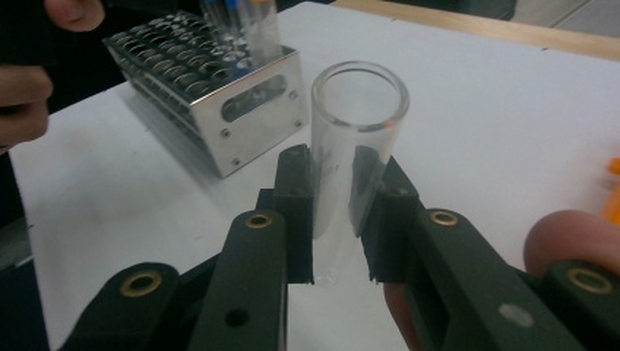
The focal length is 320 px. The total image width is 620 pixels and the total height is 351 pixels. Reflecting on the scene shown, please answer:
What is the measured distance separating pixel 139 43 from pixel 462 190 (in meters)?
0.347

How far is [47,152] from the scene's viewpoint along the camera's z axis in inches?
13.69

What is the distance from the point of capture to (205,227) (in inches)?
9.43

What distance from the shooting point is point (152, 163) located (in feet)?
1.002

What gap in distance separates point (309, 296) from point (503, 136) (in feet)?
0.658

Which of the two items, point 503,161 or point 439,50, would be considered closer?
point 503,161

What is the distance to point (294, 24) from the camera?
0.502 m

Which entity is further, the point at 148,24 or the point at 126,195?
the point at 148,24

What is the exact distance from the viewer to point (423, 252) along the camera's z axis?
0.069 meters

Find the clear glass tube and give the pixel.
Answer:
[351, 154]

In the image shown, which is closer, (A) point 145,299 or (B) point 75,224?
(A) point 145,299

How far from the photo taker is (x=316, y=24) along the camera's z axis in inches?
19.22

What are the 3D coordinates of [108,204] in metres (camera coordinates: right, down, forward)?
(-0.174, 0.025, 0.275)

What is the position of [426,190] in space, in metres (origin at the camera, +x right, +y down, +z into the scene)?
(0.085, 0.011, 0.231)

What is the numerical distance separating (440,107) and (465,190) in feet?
0.343

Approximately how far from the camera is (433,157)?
0.834 feet

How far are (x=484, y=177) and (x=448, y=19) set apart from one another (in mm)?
349

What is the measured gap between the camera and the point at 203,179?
0.278m
